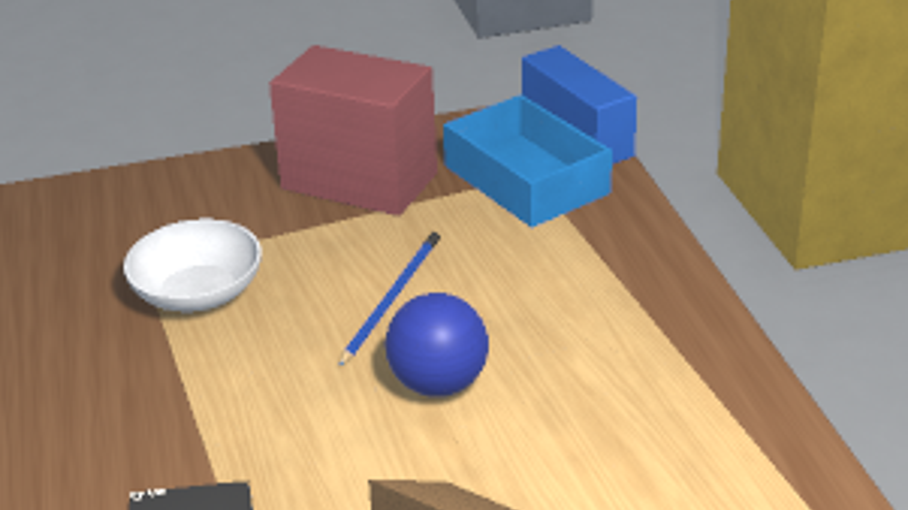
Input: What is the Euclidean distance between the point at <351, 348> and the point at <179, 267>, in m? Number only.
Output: 0.142
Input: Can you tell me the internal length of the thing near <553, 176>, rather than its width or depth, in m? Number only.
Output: 0.091
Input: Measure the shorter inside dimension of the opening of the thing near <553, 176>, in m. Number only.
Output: 0.061
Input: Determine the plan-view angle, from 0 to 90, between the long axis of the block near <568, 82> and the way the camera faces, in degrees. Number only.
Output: 30
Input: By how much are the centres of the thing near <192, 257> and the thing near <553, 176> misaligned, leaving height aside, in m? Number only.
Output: 0.240
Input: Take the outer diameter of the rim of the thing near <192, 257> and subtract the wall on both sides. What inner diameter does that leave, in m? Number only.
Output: 0.079
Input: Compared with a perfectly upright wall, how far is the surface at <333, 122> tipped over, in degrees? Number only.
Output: 0
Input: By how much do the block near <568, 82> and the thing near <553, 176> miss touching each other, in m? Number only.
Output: 0.010
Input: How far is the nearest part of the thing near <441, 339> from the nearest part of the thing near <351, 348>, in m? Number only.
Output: 0.031
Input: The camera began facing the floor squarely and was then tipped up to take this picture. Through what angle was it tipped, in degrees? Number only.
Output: 55
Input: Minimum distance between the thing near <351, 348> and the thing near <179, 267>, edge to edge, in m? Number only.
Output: 0.074
